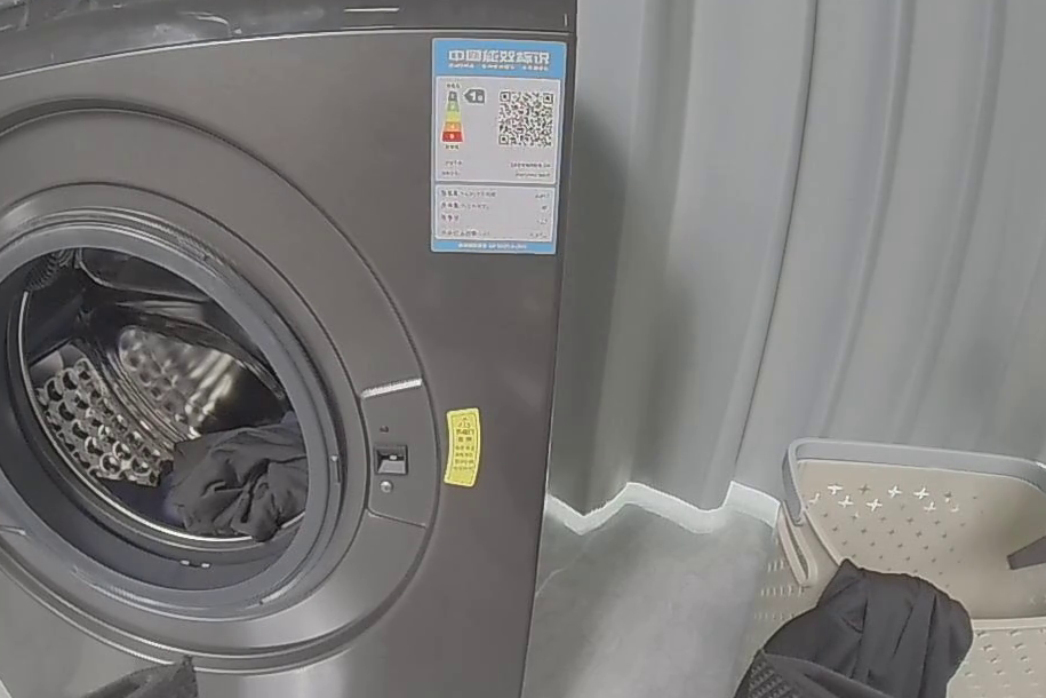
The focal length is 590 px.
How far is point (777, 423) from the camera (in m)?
1.010
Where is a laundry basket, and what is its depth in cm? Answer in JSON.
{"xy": [892, 508], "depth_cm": 62.1}
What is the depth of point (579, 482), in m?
1.027
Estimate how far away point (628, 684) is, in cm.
72.0
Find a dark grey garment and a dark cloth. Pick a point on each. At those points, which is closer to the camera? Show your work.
Dark grey garment: at (885, 629), depth ≈ 38.3 cm
Dark cloth: at (237, 483), depth ≈ 50.6 cm
Depths: 38.3 < 50.6
Answer: dark grey garment
